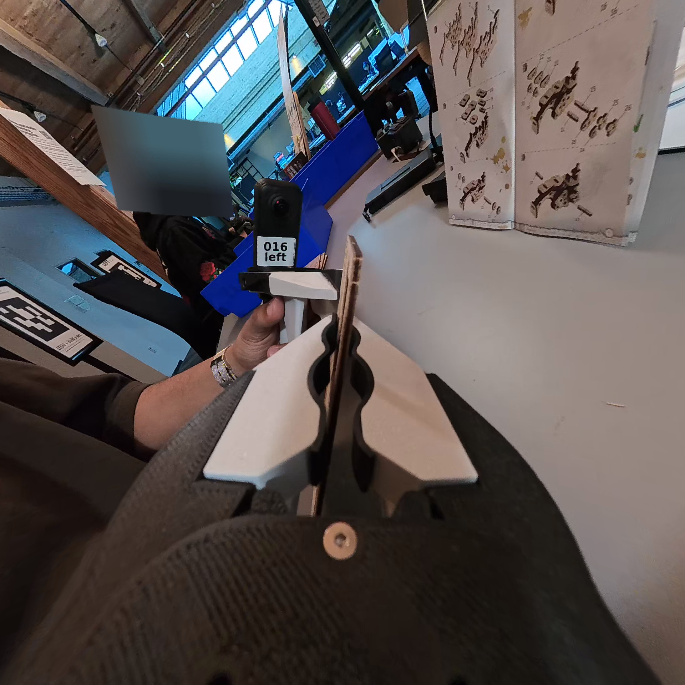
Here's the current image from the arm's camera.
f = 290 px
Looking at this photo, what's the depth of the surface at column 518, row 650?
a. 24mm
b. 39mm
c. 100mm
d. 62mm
b

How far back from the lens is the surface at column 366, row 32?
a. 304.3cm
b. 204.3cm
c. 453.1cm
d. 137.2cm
c

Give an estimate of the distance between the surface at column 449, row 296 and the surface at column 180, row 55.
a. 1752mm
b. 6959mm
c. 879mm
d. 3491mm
b

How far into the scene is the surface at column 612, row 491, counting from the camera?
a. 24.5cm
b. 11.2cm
b

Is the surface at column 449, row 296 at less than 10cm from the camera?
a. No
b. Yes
a

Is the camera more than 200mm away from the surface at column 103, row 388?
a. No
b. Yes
b

